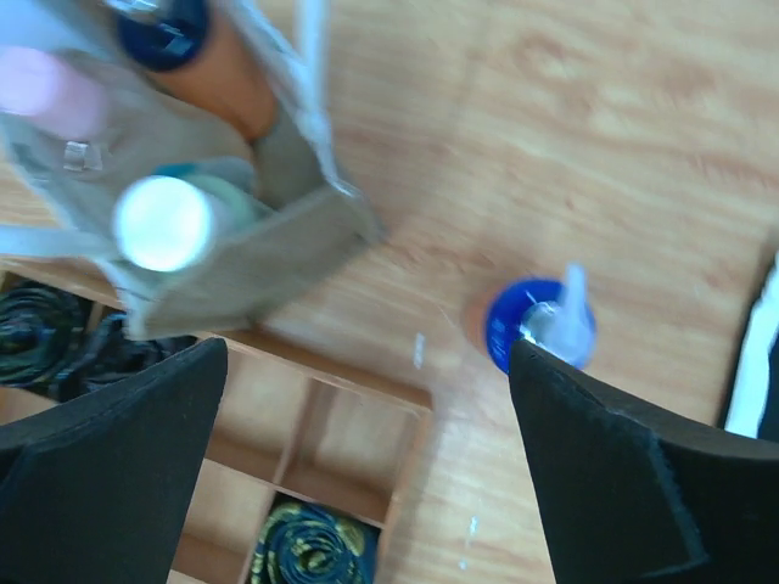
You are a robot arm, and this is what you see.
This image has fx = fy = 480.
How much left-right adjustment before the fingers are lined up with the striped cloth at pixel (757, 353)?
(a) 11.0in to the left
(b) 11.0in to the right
b
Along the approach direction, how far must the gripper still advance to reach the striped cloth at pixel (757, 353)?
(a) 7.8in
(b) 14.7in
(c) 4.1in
c
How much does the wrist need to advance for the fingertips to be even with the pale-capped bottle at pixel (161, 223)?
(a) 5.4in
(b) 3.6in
b
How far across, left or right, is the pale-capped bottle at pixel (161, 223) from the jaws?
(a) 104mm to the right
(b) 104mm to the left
b
